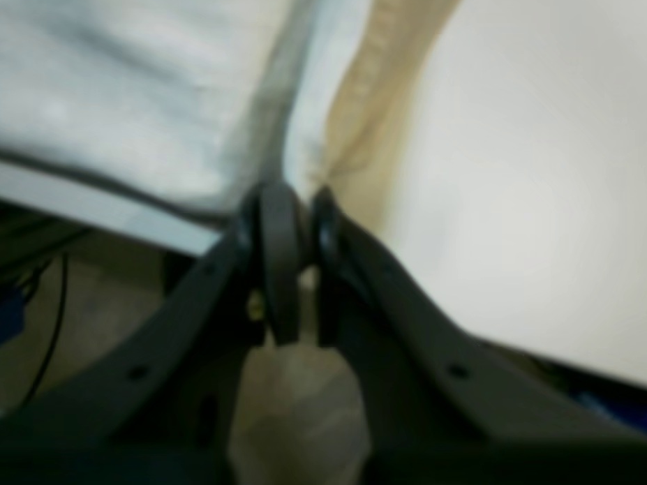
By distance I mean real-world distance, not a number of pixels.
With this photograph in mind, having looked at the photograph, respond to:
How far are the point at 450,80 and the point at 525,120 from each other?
0.025 metres

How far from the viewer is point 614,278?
0.411ft

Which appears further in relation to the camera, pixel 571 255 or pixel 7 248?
pixel 7 248

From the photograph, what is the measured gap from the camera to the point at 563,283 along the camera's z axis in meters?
0.127

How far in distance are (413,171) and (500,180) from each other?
2.6 centimetres

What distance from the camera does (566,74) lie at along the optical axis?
0.108 metres

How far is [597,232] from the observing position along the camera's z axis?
0.121 metres

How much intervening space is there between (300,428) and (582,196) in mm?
1077

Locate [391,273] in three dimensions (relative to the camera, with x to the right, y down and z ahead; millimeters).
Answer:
(14, 7, 83)

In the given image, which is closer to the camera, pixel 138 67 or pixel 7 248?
pixel 138 67

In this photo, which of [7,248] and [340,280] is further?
[7,248]

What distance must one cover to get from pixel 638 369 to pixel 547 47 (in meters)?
0.111

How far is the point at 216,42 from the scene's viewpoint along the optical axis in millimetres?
111

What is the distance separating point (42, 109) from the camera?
0.116m

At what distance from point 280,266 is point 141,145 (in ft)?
0.230

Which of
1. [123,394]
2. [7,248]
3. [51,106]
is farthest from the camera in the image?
[7,248]

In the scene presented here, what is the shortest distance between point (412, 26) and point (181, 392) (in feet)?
0.344

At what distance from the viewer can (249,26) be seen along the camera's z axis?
110mm

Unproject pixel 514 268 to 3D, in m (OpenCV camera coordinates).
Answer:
(0.061, 0.008, 0.125)

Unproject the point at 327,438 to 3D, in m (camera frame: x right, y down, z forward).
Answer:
(0.009, 0.539, 1.053)

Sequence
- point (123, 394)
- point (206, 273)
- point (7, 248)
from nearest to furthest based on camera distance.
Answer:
1. point (123, 394)
2. point (206, 273)
3. point (7, 248)

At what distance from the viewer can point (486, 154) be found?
115 mm

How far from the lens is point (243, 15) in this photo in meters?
0.109
